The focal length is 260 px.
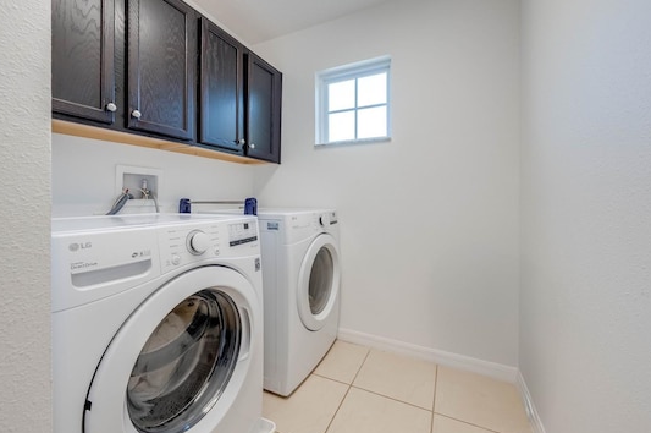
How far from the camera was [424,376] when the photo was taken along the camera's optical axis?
1.46m

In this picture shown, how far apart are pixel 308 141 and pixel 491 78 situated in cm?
119

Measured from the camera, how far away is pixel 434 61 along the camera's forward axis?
4.82 feet

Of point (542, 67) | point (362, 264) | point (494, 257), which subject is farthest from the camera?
point (362, 264)

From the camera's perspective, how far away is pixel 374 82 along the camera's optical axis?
5.71 feet

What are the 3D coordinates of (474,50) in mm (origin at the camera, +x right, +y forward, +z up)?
(855, 1369, 948)

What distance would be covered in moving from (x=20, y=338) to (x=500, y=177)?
1.73 m

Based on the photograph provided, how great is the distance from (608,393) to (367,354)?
4.02 feet

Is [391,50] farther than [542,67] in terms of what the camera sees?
Yes

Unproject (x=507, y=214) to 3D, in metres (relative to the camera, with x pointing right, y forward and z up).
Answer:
(1.00, 1.36, 0.02)

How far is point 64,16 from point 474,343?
2304 millimetres

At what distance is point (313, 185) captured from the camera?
6.10ft

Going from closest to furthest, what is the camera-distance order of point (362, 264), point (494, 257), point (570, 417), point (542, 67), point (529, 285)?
point (570, 417) < point (542, 67) < point (529, 285) < point (494, 257) < point (362, 264)

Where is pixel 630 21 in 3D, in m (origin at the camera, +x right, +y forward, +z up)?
(0.65, 0.49, 0.42)

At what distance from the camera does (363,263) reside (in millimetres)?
1734

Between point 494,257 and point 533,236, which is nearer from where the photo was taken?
point 533,236

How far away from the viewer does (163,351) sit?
83 cm

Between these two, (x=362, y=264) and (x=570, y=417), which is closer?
(x=570, y=417)

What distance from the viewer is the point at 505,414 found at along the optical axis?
1191 millimetres

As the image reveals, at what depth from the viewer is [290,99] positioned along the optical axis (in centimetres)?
193

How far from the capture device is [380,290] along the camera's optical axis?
1.69 metres

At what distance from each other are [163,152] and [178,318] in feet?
3.63

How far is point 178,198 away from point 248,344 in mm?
1113
